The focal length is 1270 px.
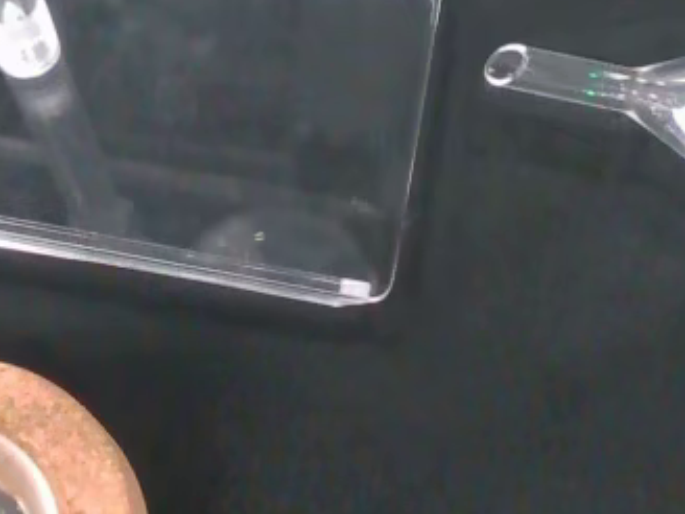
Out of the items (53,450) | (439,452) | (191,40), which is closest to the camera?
(53,450)

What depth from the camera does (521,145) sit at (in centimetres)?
31.9

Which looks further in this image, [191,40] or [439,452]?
[191,40]

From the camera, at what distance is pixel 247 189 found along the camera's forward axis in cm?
31.1

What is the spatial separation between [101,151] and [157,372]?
0.187ft

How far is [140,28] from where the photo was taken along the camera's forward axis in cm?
32.2

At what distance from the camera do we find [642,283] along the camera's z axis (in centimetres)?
31.0

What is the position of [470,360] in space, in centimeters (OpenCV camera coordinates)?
(3.0, 2.4, 30.2)

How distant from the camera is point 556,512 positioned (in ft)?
0.96

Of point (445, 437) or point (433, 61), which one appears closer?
point (445, 437)

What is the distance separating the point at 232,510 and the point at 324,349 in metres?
0.04

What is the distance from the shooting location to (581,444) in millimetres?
298

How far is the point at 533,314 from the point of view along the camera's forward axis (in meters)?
0.31

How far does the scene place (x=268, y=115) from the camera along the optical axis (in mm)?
317

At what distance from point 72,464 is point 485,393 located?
0.317 ft

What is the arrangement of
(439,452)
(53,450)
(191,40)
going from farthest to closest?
(191,40), (439,452), (53,450)

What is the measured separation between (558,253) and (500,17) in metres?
0.07

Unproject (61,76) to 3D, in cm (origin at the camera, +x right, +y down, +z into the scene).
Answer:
(-7.0, -4.5, 31.7)

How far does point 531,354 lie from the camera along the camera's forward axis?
304 millimetres

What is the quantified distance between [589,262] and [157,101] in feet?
0.37

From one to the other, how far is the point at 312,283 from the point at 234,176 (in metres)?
0.03

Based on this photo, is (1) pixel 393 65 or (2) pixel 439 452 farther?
(1) pixel 393 65

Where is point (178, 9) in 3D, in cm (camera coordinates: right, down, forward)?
(-4.2, -6.4, 32.4)
